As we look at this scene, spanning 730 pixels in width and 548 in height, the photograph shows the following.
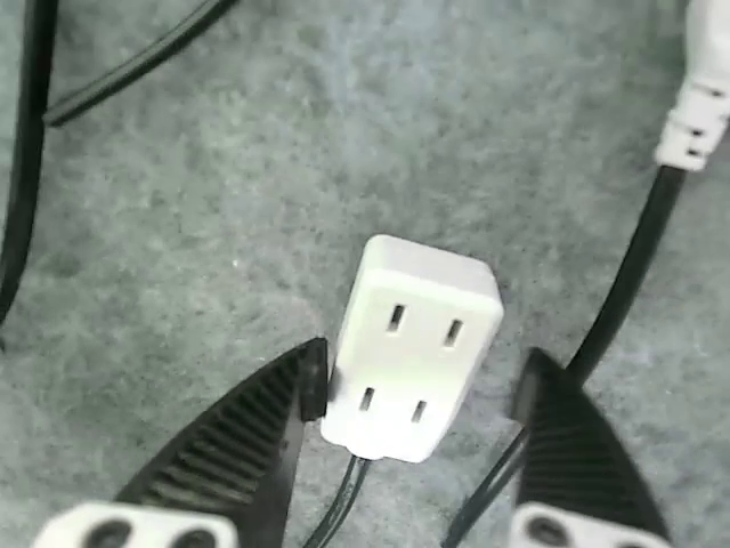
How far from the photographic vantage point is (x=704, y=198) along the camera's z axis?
120mm

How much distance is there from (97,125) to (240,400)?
0.07 meters

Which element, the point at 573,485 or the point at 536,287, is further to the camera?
the point at 536,287

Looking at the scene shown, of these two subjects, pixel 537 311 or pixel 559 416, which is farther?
pixel 537 311

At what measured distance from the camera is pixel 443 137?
0.383 ft

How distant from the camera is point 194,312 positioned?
14.2cm

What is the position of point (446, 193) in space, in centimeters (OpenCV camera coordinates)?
(2.1, -1.8, 12.2)

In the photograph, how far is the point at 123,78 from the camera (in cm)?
10.9

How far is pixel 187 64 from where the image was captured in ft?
0.37

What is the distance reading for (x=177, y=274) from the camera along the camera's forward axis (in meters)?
0.14

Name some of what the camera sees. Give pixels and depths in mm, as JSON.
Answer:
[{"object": "white strain relief", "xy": [696, 114], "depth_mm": 105}, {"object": "white outlet socket", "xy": [411, 344], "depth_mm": 113}]

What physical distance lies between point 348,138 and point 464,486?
116 millimetres

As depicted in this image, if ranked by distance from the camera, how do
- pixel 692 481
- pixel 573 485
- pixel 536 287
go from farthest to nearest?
1. pixel 692 481
2. pixel 536 287
3. pixel 573 485

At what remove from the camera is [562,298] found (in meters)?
0.13

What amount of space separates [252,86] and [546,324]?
0.09 meters

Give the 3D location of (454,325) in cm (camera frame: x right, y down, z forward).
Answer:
(2.1, 1.2, 11.3)

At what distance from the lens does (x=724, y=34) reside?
0.311ft

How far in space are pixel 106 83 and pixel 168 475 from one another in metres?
0.08
